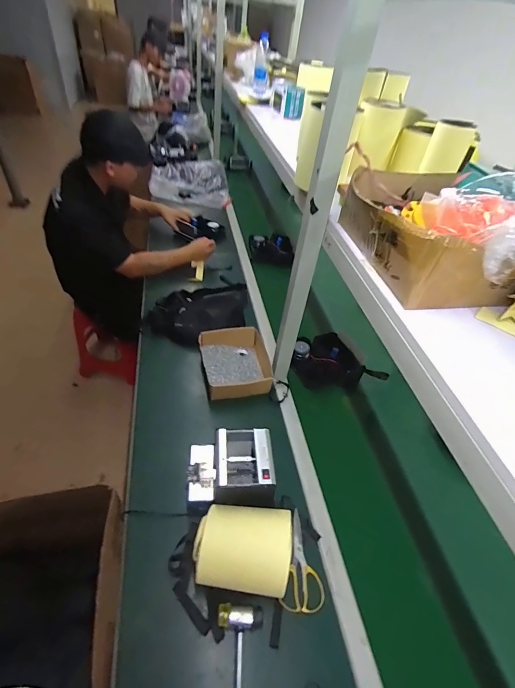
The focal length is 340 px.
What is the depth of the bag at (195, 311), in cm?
120.0
